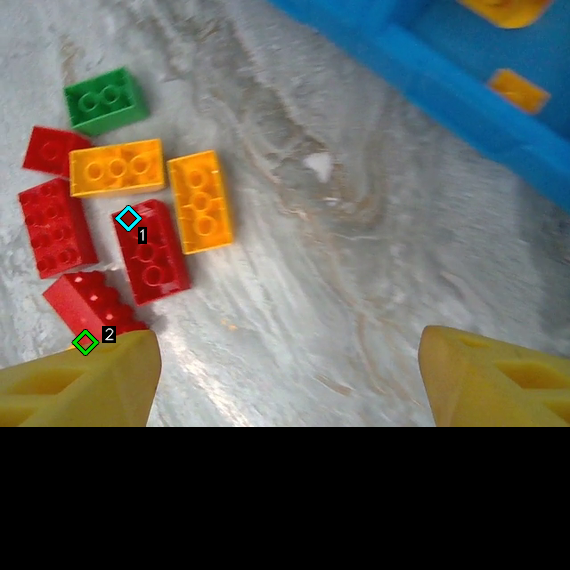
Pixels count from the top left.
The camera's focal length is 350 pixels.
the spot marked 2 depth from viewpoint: 21.2 centimeters.
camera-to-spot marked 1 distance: 23.1 centimeters.
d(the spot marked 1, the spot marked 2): 8.1 centimeters.
